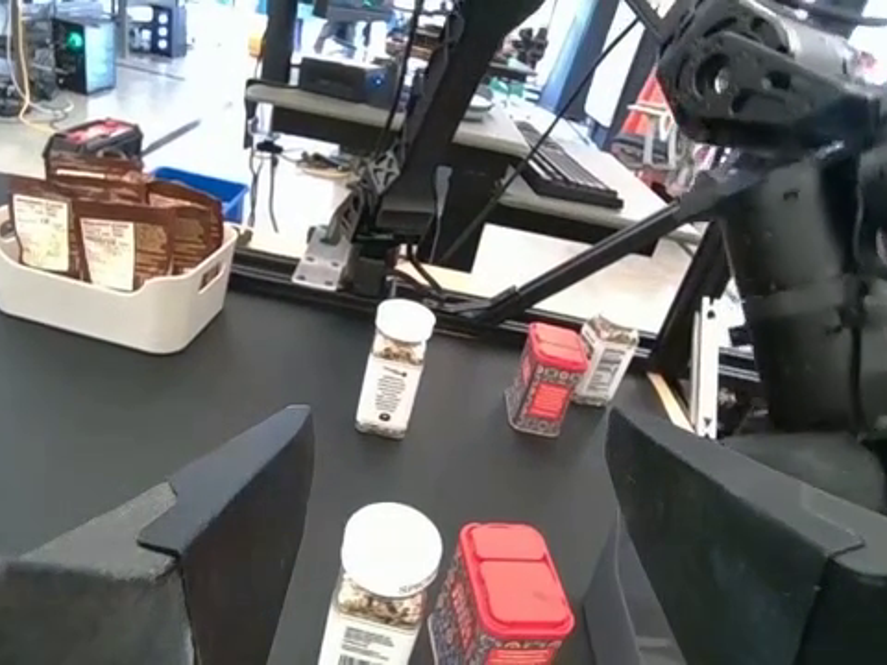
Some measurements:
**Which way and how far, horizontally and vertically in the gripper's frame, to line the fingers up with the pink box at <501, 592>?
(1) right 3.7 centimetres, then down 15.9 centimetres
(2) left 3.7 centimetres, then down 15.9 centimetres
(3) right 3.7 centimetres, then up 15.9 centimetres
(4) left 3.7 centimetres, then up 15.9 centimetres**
1

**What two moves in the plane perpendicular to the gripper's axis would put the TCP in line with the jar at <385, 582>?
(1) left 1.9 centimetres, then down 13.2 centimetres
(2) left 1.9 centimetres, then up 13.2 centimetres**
1

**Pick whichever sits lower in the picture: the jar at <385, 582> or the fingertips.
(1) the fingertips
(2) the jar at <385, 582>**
2

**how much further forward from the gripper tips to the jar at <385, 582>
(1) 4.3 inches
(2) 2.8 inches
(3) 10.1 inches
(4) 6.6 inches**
1

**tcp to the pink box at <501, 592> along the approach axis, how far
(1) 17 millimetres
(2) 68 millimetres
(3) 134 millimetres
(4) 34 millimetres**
3

